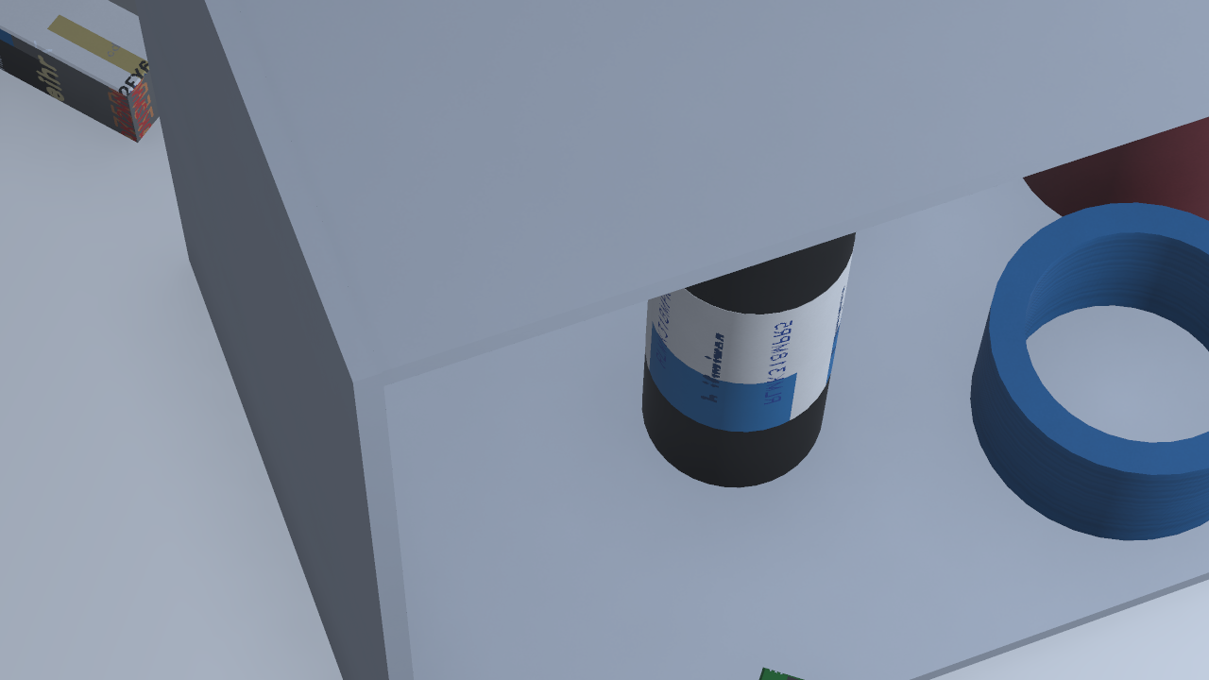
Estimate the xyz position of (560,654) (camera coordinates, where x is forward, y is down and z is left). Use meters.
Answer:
(0.938, 0.099, 0.014)

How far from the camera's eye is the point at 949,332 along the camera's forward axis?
3.267 feet

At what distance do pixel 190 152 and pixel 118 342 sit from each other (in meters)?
0.153

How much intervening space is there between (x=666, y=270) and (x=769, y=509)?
325 mm

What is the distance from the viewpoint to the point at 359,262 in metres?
0.648

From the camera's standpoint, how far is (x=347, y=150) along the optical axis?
662 mm

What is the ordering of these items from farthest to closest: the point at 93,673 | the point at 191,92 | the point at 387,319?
the point at 93,673
the point at 191,92
the point at 387,319

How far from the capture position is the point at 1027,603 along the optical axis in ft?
3.113

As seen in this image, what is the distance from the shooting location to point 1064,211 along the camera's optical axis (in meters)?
1.015

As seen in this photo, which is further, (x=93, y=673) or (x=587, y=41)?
(x=93, y=673)

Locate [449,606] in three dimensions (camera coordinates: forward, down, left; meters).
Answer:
(0.945, 0.085, 0.049)

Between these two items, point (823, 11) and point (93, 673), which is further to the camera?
point (93, 673)

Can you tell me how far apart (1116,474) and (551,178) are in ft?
1.057

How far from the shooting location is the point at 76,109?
1.039 meters

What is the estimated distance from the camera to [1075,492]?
94.1 centimetres

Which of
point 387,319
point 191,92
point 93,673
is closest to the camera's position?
point 387,319

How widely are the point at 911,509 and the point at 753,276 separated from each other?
15.0cm

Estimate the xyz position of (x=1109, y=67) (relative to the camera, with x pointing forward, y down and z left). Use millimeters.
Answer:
(676, -62, -115)

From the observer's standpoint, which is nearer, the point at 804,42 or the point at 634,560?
the point at 804,42

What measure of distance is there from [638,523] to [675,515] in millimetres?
13

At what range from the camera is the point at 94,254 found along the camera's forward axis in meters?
1.013

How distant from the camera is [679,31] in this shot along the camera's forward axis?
679mm

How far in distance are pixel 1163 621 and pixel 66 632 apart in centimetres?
35.0
